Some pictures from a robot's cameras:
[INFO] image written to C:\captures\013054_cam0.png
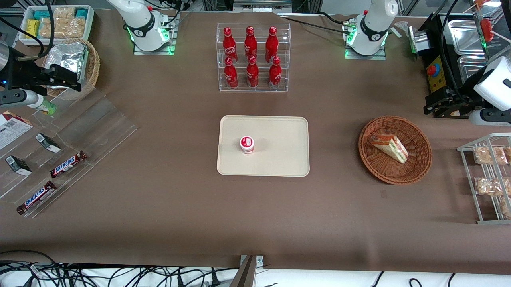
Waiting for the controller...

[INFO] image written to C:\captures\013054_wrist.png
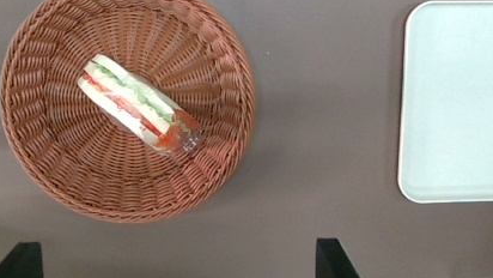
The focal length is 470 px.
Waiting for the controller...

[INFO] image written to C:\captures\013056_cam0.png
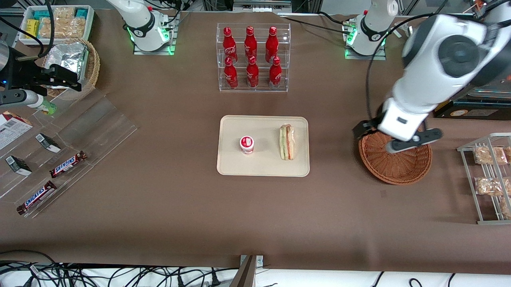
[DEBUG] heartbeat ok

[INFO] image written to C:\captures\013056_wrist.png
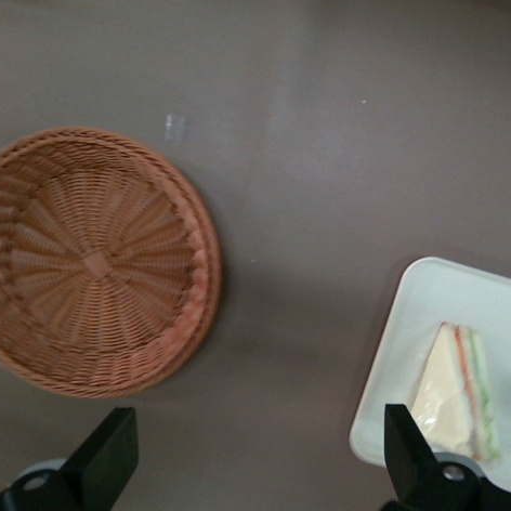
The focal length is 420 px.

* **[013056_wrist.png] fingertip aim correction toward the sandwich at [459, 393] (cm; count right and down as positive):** 22, 17
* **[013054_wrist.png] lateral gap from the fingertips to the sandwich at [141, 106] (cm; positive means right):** -6
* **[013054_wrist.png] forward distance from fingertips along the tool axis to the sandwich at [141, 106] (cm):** 33
